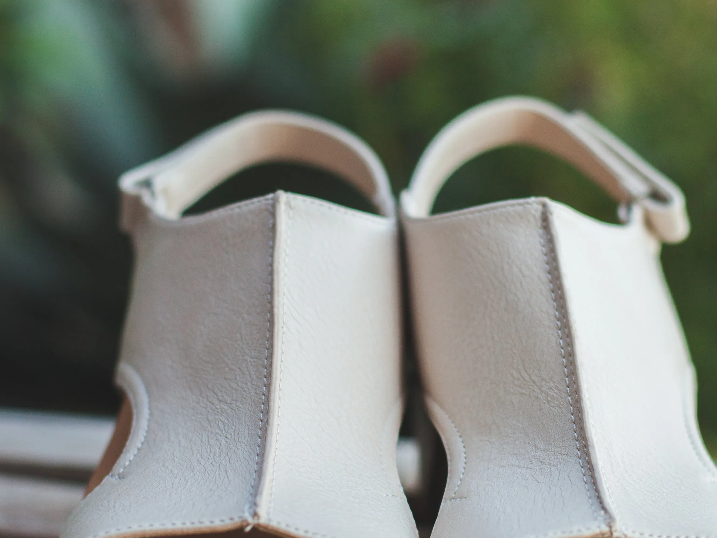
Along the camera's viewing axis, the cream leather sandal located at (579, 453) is 0.351 meters out.
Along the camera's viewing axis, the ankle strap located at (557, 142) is 0.463 meters out.
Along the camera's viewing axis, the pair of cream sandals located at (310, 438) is 0.358 meters out.
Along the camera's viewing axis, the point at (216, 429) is 0.359 meters out.
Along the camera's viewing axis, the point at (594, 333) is 0.379 meters out.
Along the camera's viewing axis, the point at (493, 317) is 0.386 meters out.
